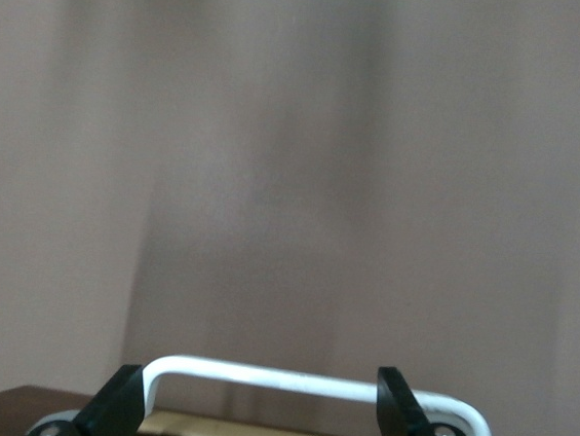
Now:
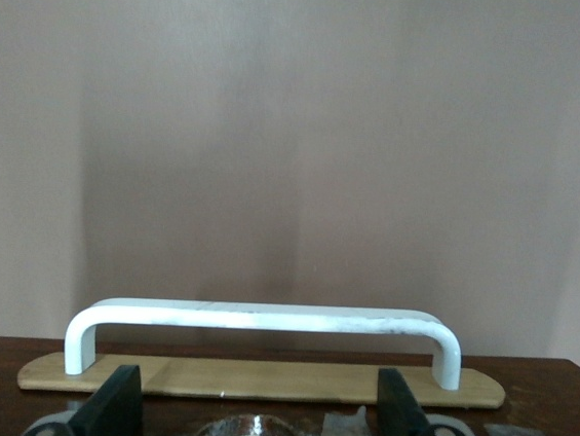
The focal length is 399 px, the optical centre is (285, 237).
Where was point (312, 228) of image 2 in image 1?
[325, 404]
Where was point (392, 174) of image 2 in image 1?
[401, 357]
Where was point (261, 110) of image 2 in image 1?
[285, 293]
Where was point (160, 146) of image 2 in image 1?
[194, 317]
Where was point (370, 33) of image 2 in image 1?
[379, 237]
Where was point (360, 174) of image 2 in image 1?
[371, 355]
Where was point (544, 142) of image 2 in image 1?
[538, 336]
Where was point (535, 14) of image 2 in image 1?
[515, 231]
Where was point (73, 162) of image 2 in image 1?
[115, 325]
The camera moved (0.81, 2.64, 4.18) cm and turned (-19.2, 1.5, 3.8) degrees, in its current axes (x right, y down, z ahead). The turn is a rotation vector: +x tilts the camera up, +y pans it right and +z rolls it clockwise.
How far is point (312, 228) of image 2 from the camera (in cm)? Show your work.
Same point in image 1: (325, 404)
Lens distortion: small
Without the rotation = (325, 404) rotated by (19.2, -1.5, -3.8) degrees = (318, 259)
Shift in y = 259 - 228 = 31 px
Pixels from centre = 259 - 237 = 22 px
Depth = (focal length × move down - pixels from centre × move ahead) / shift = (399 × 2.64 - 22 × 4.18) / 31 = (1053.36 - 91.96) / 31 = 961.4 / 31 = 31.0 cm
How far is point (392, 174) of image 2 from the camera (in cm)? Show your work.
Same point in image 1: (401, 357)
Lens distortion: small
Without the rotation = (401, 357) rotated by (19.2, -1.5, -3.8) degrees = (388, 212)
Shift in y = 212 - 174 = 38 px
Pixels from centre = 212 - 237 = -25 px
Depth = (focal length × move down - pixels from centre × move ahead) / shift = (399 × 2.64 - (-25) × 4.18) / 38 = (1053.36 - (-104.5)) / 38 = 1157.86 / 38 = 30.5 cm
